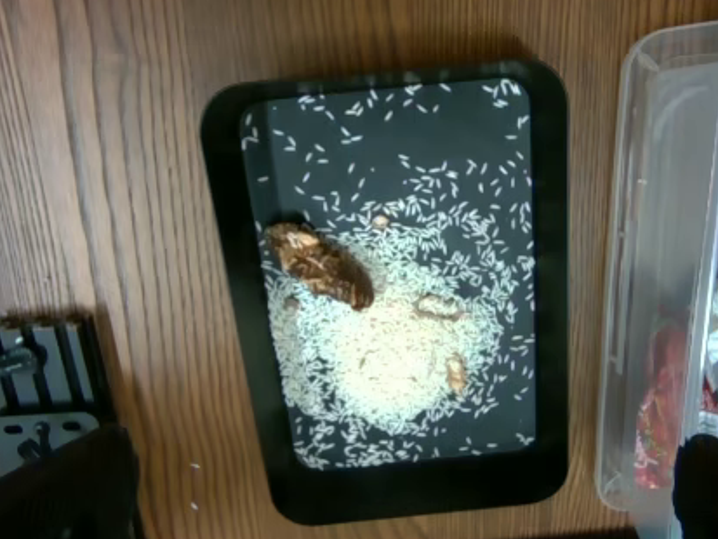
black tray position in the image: (235, 292)
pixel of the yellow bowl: not found
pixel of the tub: (668, 152)
